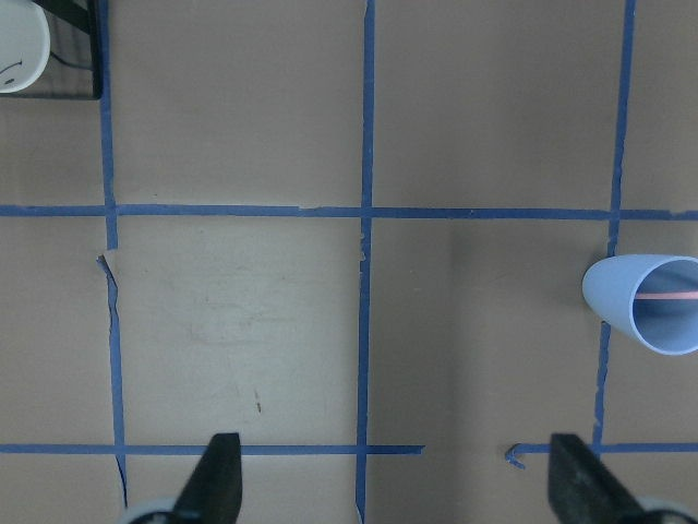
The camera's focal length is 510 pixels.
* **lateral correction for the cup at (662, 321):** Right.
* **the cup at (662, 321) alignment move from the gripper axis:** 26.1 cm right, 2.6 cm down.
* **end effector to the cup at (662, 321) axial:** 28.8 cm.
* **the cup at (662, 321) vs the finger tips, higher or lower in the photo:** Higher.
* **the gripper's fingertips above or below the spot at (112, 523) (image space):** Above.
